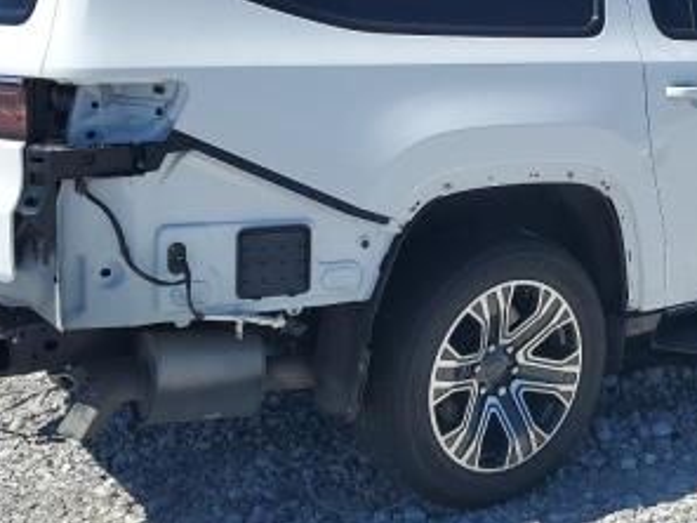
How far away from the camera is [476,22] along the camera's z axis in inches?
131

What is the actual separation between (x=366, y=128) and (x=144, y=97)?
603 millimetres

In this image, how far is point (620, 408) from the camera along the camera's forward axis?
4.40m

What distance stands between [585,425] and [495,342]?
493 mm

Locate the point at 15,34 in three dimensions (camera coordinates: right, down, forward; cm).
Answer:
(-84, -58, 293)

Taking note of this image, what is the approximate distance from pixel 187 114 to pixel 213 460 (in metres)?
1.59

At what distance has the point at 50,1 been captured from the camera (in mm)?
2884

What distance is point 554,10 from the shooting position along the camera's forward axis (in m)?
3.46

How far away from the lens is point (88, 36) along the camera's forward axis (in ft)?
9.27

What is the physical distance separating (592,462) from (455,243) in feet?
3.55

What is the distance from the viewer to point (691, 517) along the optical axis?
3.61m

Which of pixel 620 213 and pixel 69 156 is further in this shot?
pixel 620 213

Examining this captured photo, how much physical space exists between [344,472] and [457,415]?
59 cm

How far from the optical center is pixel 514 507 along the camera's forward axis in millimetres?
3704

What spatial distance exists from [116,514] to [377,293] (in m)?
1.16

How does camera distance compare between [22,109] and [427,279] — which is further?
[427,279]

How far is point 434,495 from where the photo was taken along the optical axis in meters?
3.58

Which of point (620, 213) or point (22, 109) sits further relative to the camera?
point (620, 213)

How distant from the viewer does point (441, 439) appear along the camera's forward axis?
3.52 metres

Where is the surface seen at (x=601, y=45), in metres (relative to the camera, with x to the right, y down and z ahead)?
(0.81, -0.69, 3.48)

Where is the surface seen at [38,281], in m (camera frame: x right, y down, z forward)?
(-0.78, 0.04, 3.03)
